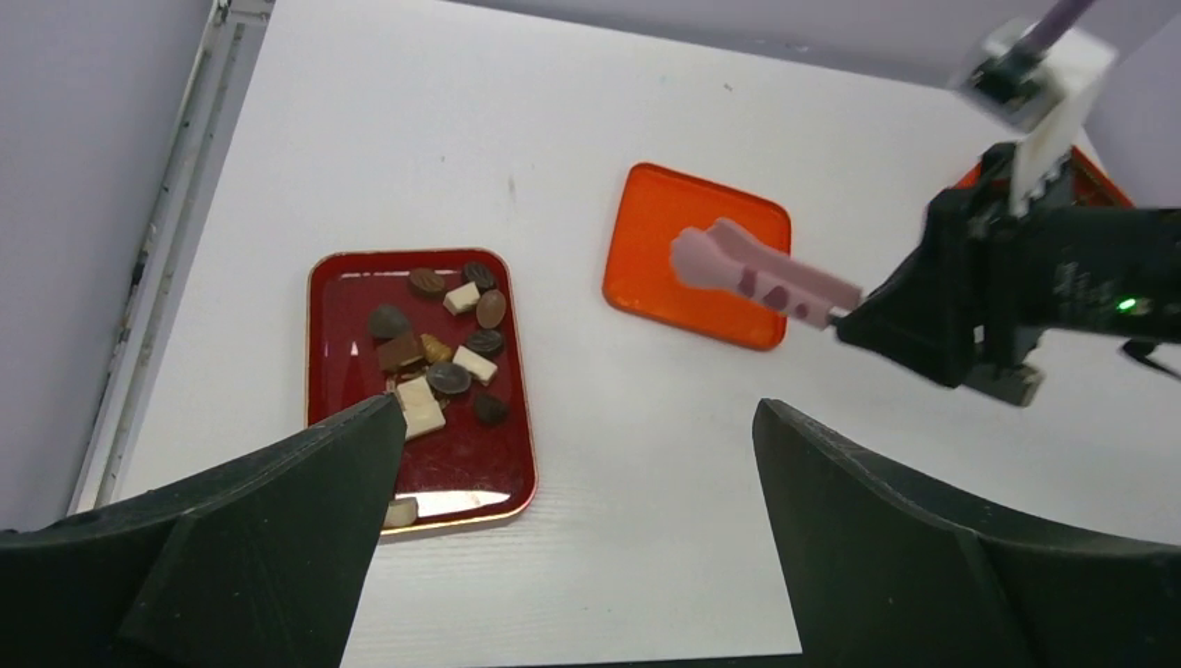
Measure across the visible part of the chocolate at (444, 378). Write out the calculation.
Actual span ≈ 3.5 cm
Endpoints: (426, 378), (471, 378)
Apparent span = 471 - 426 = 45 px
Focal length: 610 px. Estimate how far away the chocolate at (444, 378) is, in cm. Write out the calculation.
Depth = focal length · actual span / apparent span = 610 · 3.5 / 45 = 47.4 cm
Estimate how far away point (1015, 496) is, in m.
0.573
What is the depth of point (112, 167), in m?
0.495
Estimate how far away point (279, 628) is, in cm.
9.2
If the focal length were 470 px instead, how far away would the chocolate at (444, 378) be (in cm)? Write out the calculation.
Depth = focal length · actual span / apparent span = 470 · 3.5 / 45 = 36.6 cm
